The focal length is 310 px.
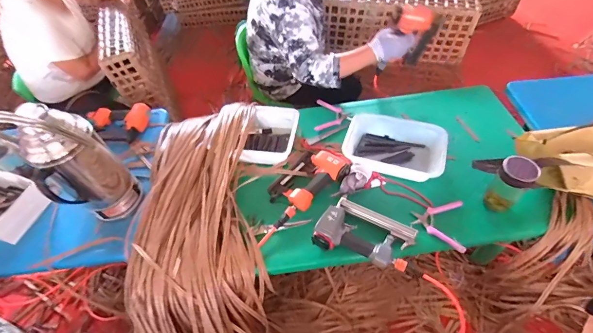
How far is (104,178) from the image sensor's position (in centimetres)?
80.1

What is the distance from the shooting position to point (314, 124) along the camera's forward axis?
107.9 centimetres

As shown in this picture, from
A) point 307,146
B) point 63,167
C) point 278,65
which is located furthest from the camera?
point 278,65

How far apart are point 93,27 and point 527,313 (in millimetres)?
2092

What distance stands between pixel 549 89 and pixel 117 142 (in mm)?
1496

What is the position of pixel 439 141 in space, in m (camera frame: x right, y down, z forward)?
(0.437, -0.075, 0.969)

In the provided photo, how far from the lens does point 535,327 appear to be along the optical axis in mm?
1048

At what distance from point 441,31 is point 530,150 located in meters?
0.668

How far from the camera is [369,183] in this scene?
0.924m

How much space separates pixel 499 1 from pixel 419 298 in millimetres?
2261

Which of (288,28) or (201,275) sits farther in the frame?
(288,28)

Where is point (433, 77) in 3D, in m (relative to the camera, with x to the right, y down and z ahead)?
(0.637, -0.413, 1.469)

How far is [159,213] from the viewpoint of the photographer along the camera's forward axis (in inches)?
33.48

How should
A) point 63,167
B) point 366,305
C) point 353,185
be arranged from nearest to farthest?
point 63,167
point 353,185
point 366,305

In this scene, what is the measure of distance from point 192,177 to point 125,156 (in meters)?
0.307

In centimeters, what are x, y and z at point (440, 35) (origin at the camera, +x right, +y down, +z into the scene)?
(60.4, -54.8, 132.2)

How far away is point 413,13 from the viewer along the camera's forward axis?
94.2 cm

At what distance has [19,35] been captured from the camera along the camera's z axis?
1.241 metres

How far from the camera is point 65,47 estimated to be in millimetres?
1277

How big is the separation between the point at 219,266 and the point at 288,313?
0.447 m

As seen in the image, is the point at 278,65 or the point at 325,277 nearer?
the point at 325,277

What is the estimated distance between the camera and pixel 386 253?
0.754 meters
